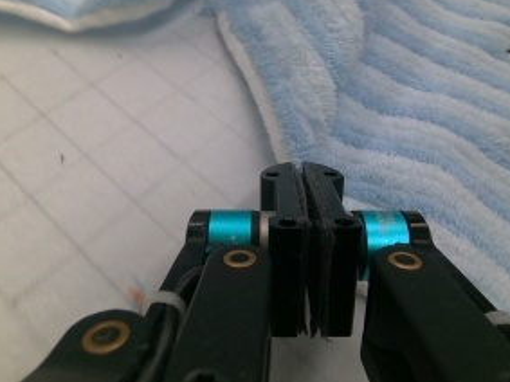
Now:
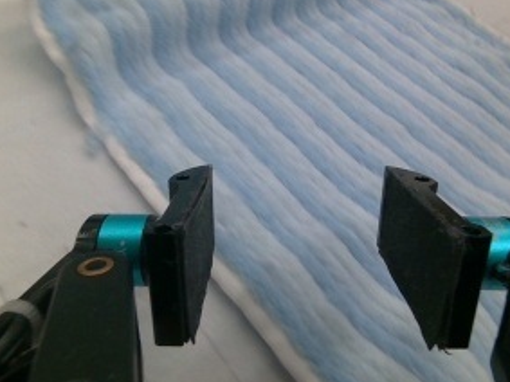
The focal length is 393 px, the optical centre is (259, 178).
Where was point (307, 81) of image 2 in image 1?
out of view
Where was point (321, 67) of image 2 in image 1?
out of view
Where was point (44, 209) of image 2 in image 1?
out of view
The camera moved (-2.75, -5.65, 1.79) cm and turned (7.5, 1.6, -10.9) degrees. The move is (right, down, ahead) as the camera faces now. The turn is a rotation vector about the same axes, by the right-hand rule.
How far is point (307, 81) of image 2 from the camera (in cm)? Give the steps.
Match in image 1: out of view, so can't triangulate
Depth by eye: about 19.9 cm
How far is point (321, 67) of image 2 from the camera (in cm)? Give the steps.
Match in image 1: out of view, so can't triangulate
Depth by eye: about 21.0 cm
